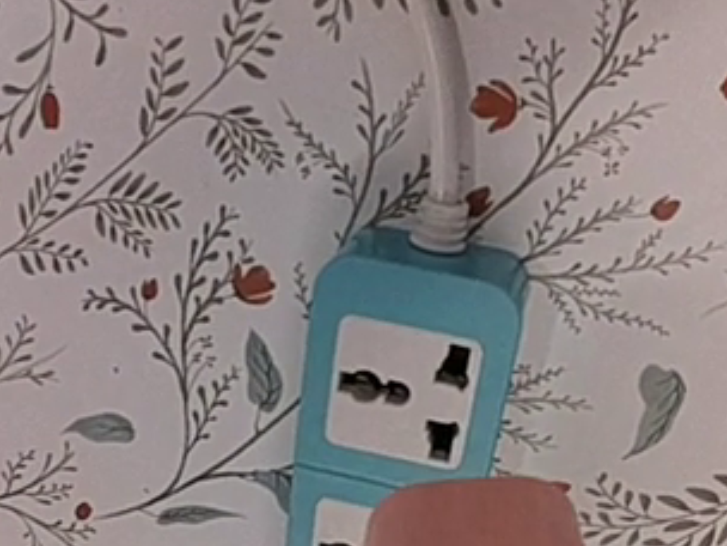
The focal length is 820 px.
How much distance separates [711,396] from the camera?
203 mm

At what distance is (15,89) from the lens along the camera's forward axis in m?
0.227

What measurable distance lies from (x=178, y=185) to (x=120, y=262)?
30 mm

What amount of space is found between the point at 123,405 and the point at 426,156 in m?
0.121

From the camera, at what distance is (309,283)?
221 millimetres

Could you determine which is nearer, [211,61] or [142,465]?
[211,61]

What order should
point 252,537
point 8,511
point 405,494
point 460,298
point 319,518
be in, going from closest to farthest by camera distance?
point 405,494, point 460,298, point 319,518, point 252,537, point 8,511

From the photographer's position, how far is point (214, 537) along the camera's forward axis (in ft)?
0.820

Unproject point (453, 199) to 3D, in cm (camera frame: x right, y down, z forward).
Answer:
(2.2, -1.8, 19.8)

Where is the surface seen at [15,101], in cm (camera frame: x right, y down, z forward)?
(-10.4, -5.2, 22.7)

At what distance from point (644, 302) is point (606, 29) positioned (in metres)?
0.070

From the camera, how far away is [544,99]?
195mm

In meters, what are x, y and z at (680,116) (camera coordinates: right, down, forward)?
(0.076, -0.040, 0.188)

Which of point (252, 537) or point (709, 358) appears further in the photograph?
point (252, 537)

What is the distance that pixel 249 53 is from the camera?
20.9cm

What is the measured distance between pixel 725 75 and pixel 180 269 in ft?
0.504

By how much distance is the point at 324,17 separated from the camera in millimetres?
202

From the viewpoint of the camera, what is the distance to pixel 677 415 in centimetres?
20.6

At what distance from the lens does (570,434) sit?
21.5cm

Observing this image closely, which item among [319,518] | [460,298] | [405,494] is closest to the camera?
[405,494]

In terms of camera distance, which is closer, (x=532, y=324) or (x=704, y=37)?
(x=704, y=37)

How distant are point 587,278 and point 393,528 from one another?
0.428 ft

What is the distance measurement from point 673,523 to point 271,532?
12.2cm
